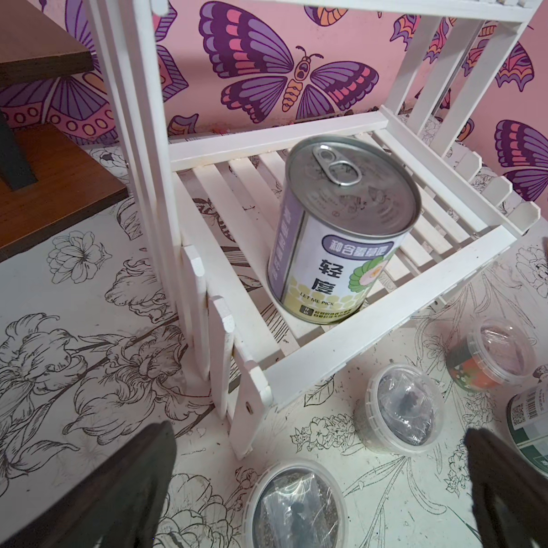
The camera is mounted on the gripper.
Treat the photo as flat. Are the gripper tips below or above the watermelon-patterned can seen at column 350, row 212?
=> below
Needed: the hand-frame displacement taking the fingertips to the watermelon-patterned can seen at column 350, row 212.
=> 1.5 centimetres to the right, then 4.3 centimetres up, then 8.4 centimetres forward
